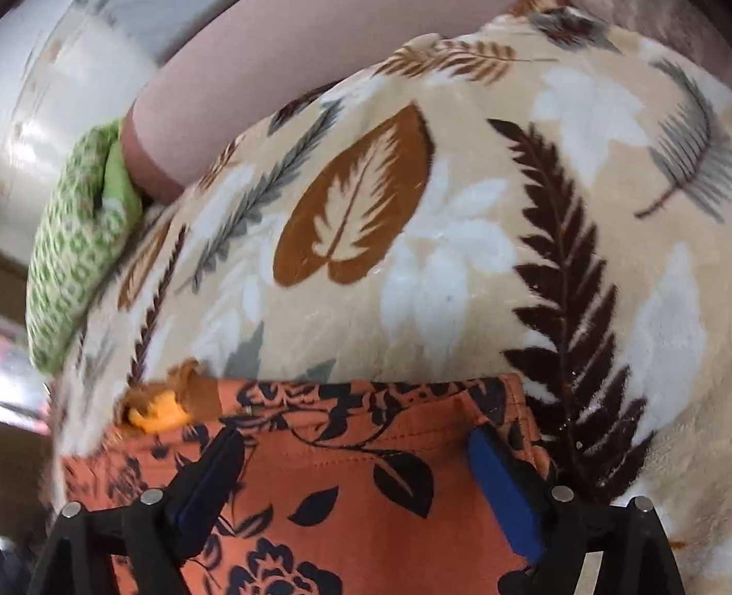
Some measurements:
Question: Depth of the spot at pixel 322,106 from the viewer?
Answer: It's about 353 mm away.

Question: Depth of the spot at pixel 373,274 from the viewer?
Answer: It's about 196 mm away.

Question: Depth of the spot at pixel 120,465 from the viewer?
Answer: It's about 190 mm away.

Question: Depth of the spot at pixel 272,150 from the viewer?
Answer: It's about 361 mm away.

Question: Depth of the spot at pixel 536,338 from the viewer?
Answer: It's about 130 mm away.

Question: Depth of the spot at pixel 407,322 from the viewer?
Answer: It's about 169 mm away.

